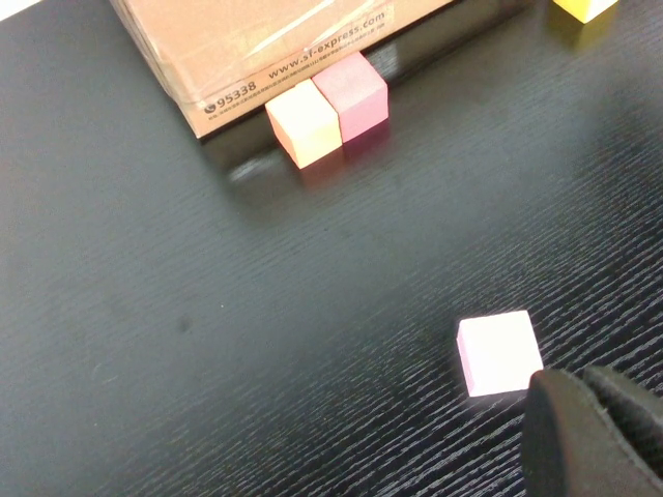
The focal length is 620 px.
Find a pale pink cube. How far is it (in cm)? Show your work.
Location: (497, 353)
Endpoints: (458, 361), (538, 346)
Span in the image = √((538 - 458)² + (361 - 346)²) = 81 px
Real span ≈ 4.8 cm
Distance from the camera = focal length · real span / span in the image = 620 · 4.8 / 81 = 36.7 cm
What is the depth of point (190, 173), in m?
0.45
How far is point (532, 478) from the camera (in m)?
0.11
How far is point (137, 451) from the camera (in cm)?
36.4
